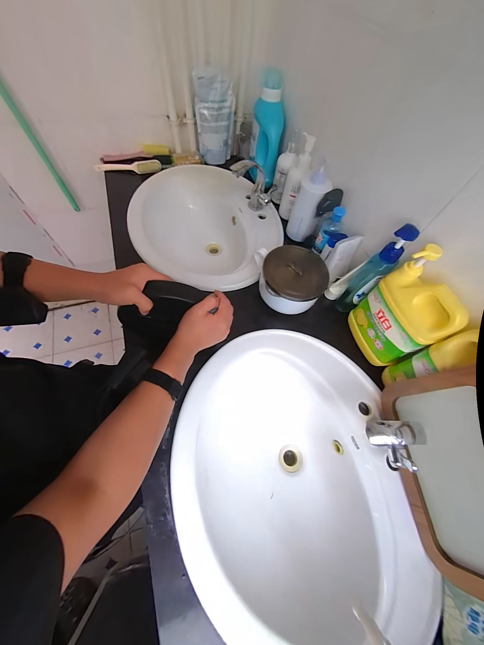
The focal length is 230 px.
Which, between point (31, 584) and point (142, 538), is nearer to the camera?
point (31, 584)

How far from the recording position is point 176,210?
2.666 feet

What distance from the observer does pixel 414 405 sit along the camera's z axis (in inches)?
17.12

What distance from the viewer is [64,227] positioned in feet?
3.571

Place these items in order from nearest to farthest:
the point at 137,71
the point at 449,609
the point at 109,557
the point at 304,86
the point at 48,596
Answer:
the point at 48,596
the point at 449,609
the point at 304,86
the point at 137,71
the point at 109,557

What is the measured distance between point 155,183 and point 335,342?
2.504 feet

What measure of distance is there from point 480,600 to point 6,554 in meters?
0.586

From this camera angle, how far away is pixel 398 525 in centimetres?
39.0

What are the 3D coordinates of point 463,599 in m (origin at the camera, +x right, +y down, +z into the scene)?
(0.319, 0.399, 0.335)

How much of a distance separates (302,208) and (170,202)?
1.493 ft

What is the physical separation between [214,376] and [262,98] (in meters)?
0.800

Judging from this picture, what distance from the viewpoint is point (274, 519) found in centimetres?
48.9

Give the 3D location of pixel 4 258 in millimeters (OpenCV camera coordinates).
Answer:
(-312, -83, 306)

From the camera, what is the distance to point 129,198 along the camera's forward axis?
0.791m

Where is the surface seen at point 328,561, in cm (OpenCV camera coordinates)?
(16.0, 44.1, 43.0)

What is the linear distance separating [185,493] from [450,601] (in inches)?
16.94

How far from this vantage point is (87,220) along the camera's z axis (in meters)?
1.076

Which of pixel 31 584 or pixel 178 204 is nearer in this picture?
pixel 31 584

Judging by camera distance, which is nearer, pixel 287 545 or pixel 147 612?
pixel 287 545

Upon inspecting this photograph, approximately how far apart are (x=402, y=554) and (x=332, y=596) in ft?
0.447

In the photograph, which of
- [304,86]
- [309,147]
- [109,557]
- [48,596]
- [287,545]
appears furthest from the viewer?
[109,557]

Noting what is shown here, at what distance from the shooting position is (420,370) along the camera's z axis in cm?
41.6

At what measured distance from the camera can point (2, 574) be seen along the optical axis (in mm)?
217
